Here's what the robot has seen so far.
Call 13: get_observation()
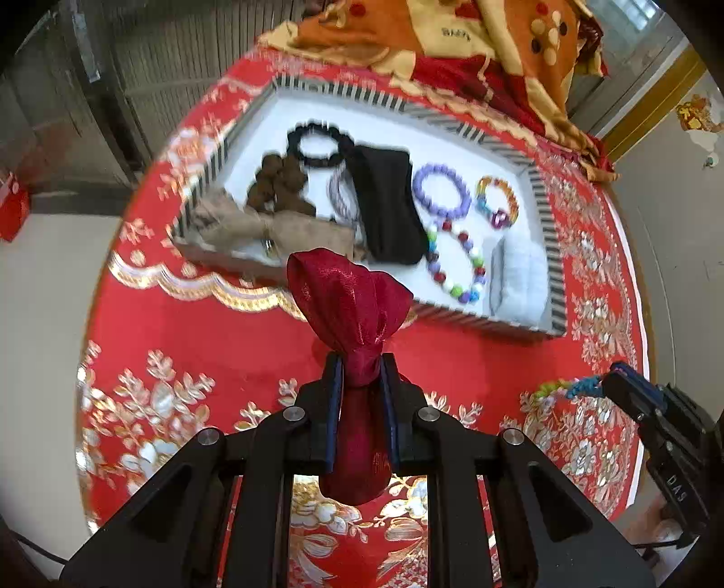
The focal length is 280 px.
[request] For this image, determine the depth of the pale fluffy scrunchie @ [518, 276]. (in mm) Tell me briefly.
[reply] Estimated at 209 millimeters.
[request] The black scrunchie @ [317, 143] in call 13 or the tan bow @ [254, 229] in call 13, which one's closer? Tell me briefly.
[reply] The tan bow is nearer the lens.
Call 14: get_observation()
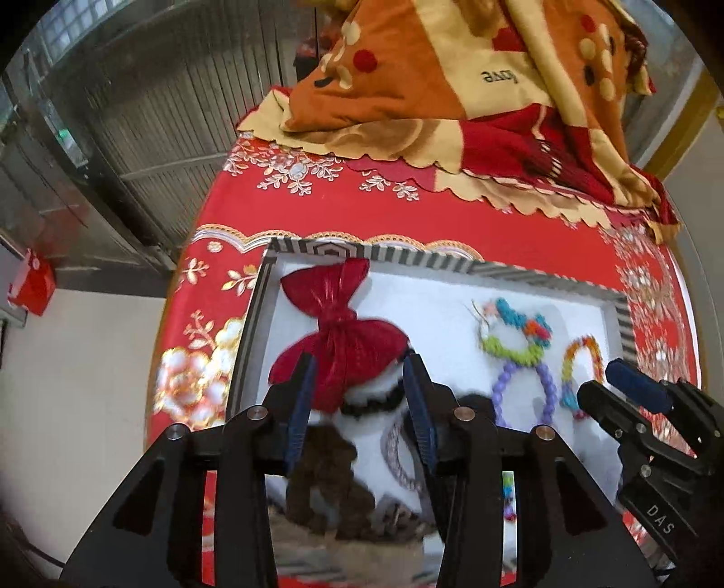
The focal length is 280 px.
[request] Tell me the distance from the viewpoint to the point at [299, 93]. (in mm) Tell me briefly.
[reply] About 272 millimeters from the camera.
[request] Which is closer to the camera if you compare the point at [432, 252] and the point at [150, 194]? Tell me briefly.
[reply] The point at [432, 252], by the look of it.
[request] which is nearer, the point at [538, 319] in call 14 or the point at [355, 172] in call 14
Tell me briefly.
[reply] The point at [538, 319] in call 14, by the look of it.
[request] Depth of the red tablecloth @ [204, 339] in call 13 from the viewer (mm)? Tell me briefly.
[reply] Maybe 175 millimeters.
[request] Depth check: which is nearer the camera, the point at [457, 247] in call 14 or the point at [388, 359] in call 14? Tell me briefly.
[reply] Should be the point at [388, 359] in call 14.
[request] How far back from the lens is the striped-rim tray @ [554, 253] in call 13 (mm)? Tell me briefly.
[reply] Estimated at 231 millimeters.
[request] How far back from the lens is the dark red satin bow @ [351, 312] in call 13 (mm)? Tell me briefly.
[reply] It's 117 millimeters away.
